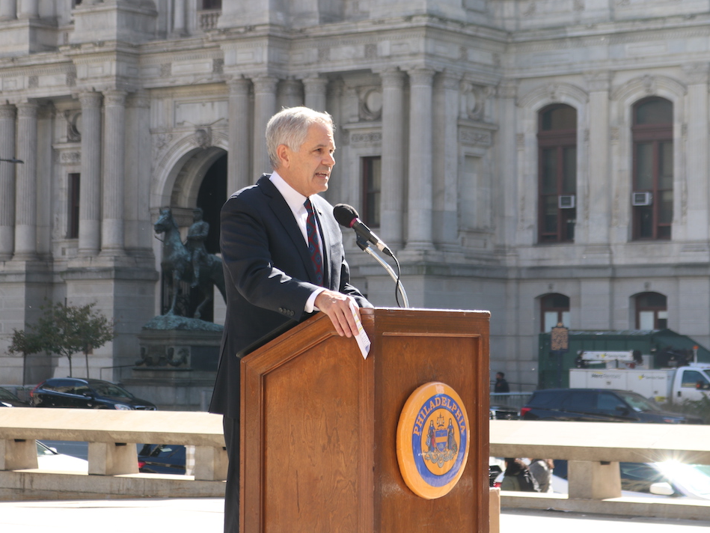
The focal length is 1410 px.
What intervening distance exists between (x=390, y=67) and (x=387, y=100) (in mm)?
1109

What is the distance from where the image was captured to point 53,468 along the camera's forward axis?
14.5 metres

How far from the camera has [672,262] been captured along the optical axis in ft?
150

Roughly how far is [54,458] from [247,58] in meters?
32.8

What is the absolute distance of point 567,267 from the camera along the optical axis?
47.7 m

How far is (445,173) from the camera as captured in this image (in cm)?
4715

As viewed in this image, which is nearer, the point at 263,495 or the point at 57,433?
the point at 263,495

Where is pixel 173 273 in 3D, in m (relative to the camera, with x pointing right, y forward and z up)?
(-5.08, 39.84, -0.20)

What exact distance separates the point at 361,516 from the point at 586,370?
35332 millimetres

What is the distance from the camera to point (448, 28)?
46519 mm

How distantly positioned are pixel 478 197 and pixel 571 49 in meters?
5.91

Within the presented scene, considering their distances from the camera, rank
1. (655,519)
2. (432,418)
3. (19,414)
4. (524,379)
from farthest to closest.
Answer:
(524,379), (19,414), (655,519), (432,418)

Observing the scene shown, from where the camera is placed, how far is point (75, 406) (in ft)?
123

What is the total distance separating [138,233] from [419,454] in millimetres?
49739

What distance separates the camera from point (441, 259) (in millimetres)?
46533

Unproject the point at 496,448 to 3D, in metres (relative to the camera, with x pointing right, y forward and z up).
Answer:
(1.20, 11.97, -1.54)

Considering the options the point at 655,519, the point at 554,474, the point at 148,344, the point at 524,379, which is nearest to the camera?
the point at 655,519

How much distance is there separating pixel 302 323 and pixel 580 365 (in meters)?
37.9

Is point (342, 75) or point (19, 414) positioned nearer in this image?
point (19, 414)

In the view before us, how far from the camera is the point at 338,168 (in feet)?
164

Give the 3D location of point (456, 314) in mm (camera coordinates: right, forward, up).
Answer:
(407, 5651, -190)

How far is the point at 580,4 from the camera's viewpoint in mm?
47831

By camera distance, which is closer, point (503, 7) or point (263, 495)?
point (263, 495)
